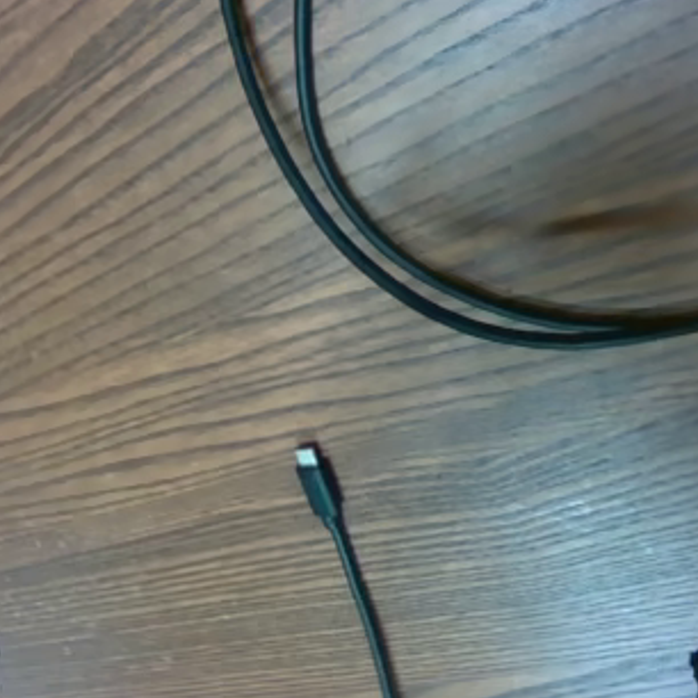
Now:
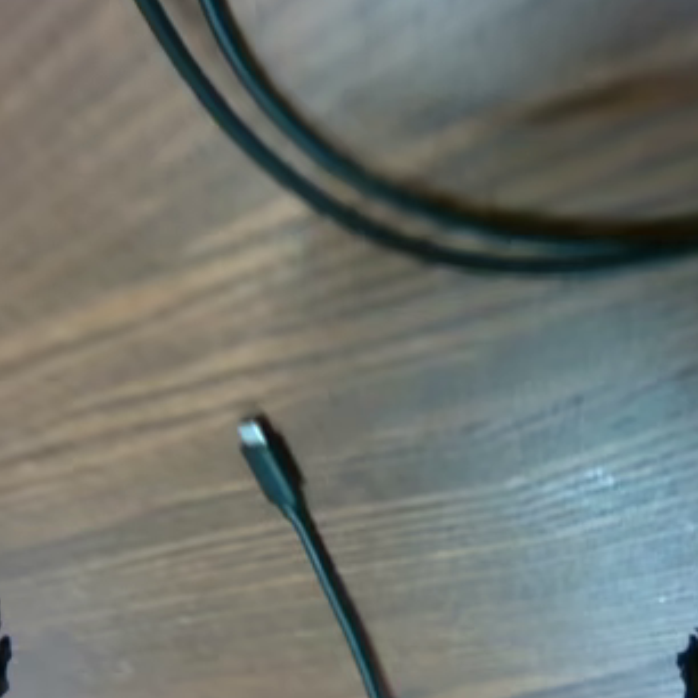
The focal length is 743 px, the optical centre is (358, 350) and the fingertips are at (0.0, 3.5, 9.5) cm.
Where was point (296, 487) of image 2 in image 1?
[337, 504]
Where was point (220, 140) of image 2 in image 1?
[309, 228]
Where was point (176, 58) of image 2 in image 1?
[286, 168]
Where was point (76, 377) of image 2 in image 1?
[163, 404]
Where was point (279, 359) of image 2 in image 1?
[332, 398]
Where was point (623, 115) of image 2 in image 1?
[607, 235]
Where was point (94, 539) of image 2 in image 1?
[158, 542]
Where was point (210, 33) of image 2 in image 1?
[310, 152]
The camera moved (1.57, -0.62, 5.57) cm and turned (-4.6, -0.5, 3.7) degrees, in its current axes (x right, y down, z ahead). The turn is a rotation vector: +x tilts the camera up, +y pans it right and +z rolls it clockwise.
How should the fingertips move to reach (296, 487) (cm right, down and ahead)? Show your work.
In image 1: (337, 504)
Lens distortion: small
Corrected for the turn = (337, 504) rotated by (4.6, 0.5, -3.7) degrees = (352, 444)
Disparity in x = 352 - 296 = 56 px
Pixels from centre = 352 - 358 = -6 px
Depth = (focal length × move right - pixels from centre × move ahead) / disparity = (743 × 1.57 - (-6) × 5.57) / 56 = (1166.51 - (-33.42)) / 56 = 1199.93 / 56 = 21.4 cm
Right of the camera = (x - centre x) × depth / focal length = (296 - 358) × 21.4 / 743 = -1.8 cm
Down from the camera = (y - centre y) × depth / focal length = (487 - 350) × 21.4 / 743 = 3.9 cm
Offset = (right, down, depth) - fingertips = (-1.8, 3.9, 21.4) - (0.0, 3.5, 9.5) = (-1.8, 0.4, 11.9) cm
Between the fingers? no
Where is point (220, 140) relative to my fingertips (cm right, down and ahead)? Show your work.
In image 1: (309, 228)
Lens distortion: small
Corrected for the turn = (309, 228) rotated by (4.6, 0.5, -3.7) degrees = (305, 169)
Disparity in x = 305 - 220 = 85 px
Pixels from centre = 305 - 358 = -53 px
Depth = (focal length × move right - pixels from centre × move ahead) / disparity = (743 × 1.57 - (-53) × 5.57) / 85 = (1166.51 - (-295.21)) / 85 = 1461.72 / 85 = 17.2 cm
Right of the camera = (x - centre x) × depth / focal length = (220 - 358) × 17.2 / 743 = -3.2 cm
Down from the camera = (y - centre y) × depth / focal length = (140 - 350) × 17.2 / 743 = -4.9 cm
Offset = (right, down, depth) - fingertips = (-3.2, -4.9, 17.2) - (0.0, 3.5, 9.5) = (-3.2, -8.4, 7.7) cm
Between the fingers? no
